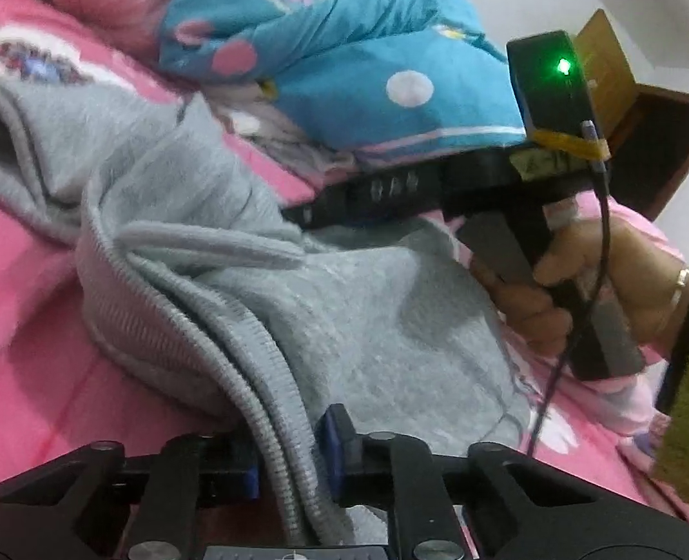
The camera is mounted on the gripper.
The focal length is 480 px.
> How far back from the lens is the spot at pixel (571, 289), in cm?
24.0 centimetres
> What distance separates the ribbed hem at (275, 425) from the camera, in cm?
11.2 centimetres
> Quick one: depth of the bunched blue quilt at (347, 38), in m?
0.629 metres
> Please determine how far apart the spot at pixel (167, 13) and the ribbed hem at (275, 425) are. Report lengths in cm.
64.5 centimetres
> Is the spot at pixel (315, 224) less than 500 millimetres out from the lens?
yes
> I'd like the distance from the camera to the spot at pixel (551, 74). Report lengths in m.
0.215 metres
